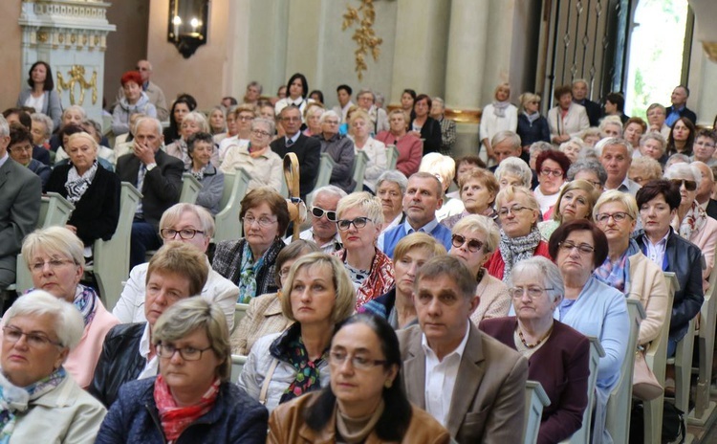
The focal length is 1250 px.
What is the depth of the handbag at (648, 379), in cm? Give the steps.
Edge pixels: (636, 350), (662, 394)
Physical span ≈ 22.8 cm
Apparent span = sqrt((662 - 636)^2 + (394 - 350)^2) = 51 px
Distance = focal length * physical span / apparent span = 1250 * 22.8 / 51 = 558.8 cm
